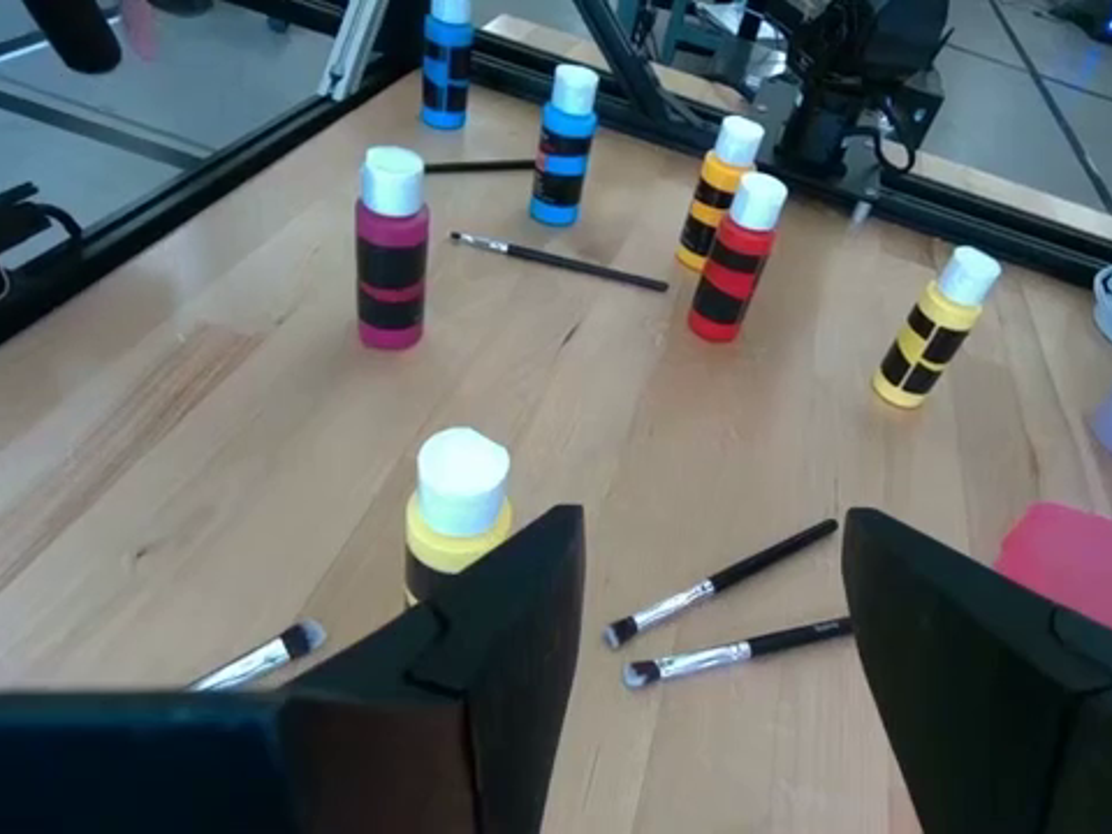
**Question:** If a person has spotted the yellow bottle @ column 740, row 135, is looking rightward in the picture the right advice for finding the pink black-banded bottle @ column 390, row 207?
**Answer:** no

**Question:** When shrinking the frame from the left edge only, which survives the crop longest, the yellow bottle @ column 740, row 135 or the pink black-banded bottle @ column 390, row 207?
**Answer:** the yellow bottle

